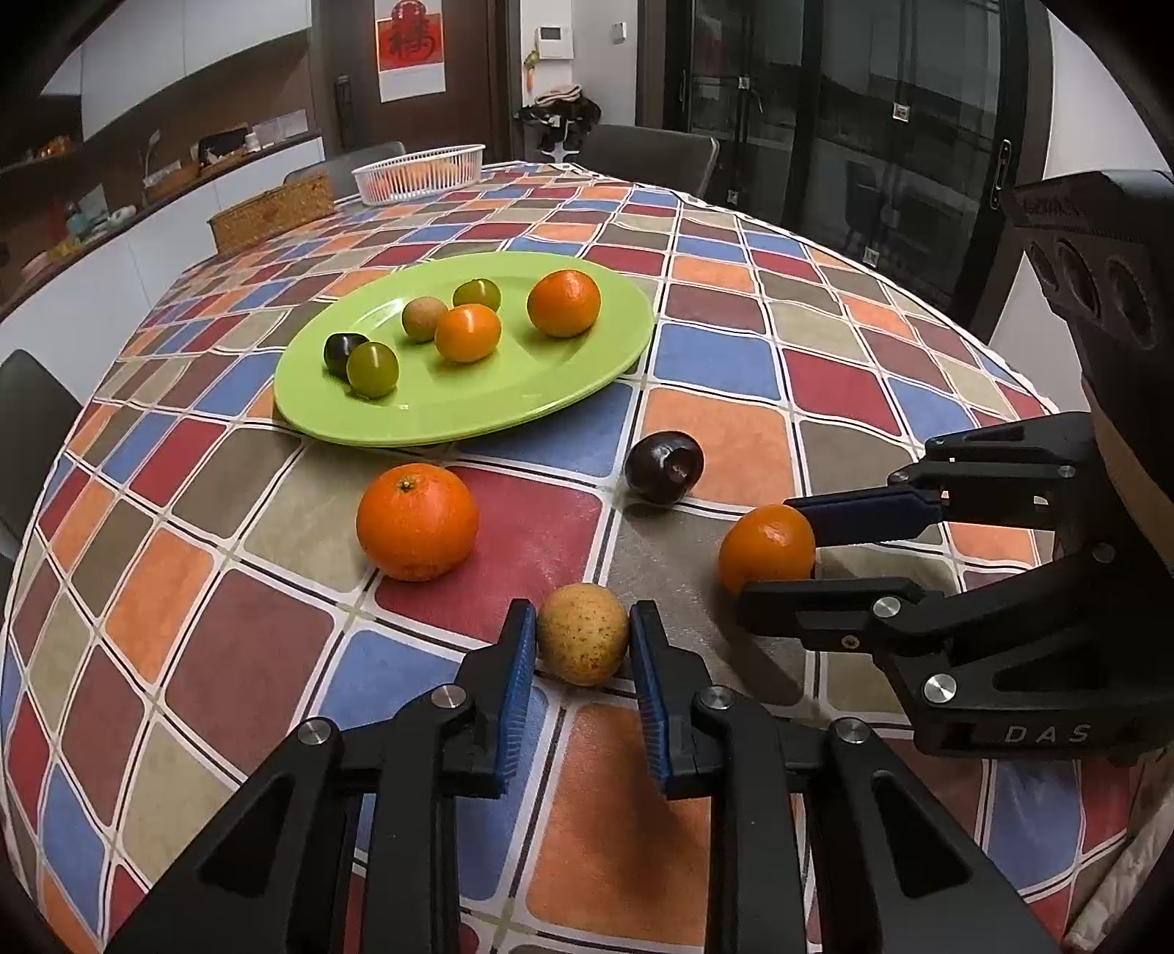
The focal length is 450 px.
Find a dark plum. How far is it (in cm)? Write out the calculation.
Pixel: (665, 467)
Edge pixels: (634, 495), (692, 437)
Apparent size = √((692 − 634)² + (495 − 437)²) = 82 px
Physical size ≈ 3.0 cm
Distance from the camera = focal length × physical size / apparent size = 450 × 3.0 / 82 = 16.5 cm
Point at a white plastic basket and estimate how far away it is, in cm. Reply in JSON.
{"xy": [419, 173], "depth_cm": 60.2}
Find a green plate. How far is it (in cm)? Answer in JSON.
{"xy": [514, 412], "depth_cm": 17.3}
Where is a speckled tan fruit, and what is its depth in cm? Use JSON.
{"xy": [584, 644], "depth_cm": 11.0}
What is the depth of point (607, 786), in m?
0.104
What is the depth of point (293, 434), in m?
0.199
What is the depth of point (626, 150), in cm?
65.3
